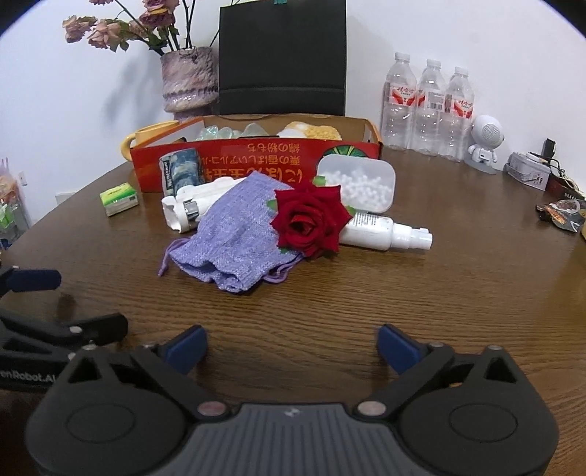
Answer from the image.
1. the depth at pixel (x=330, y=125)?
It's about 44.0 cm away.
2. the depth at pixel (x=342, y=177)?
It's about 20.0 cm away.
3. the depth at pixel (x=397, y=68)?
It's about 42.3 cm away.
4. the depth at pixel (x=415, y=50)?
It's about 40.4 cm away.
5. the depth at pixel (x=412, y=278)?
It's about 19.6 cm away.
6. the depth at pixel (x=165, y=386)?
It's about 6.1 cm away.
